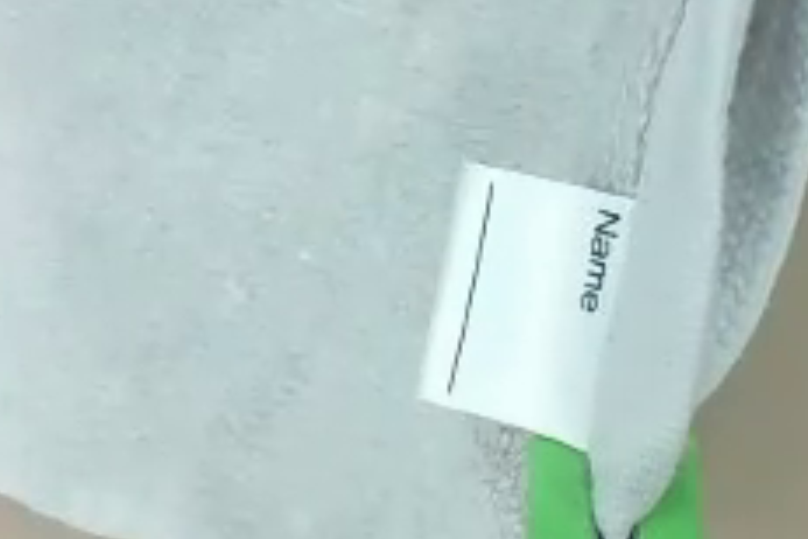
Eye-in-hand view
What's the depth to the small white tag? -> 14.0 cm
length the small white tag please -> 2.8 cm
